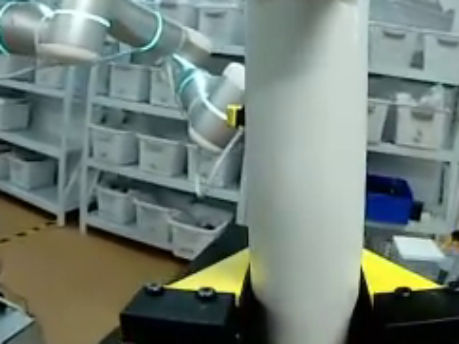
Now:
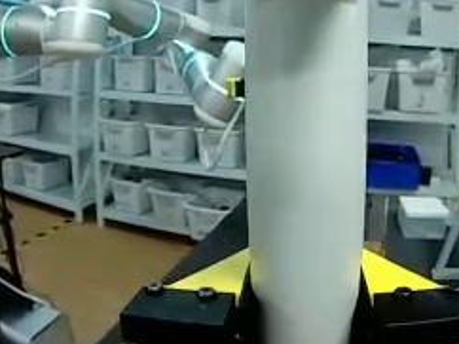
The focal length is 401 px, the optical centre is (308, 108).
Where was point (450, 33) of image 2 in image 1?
[453, 69]
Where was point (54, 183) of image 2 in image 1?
[39, 183]
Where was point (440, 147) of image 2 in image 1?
[434, 182]
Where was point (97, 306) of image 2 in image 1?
[70, 318]
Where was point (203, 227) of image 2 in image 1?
[186, 244]
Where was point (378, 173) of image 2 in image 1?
[368, 206]
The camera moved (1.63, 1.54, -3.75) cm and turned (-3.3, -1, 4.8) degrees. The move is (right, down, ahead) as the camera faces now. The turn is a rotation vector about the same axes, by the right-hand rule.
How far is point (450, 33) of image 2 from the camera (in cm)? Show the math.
In image 1: (453, 69)
Lens distortion: too large to triangulate
Depth by eye ≈ 212.0 cm
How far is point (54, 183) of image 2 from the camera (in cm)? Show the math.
In image 1: (39, 183)
Lens distortion: too large to triangulate
Depth by eye ≈ 274.4 cm
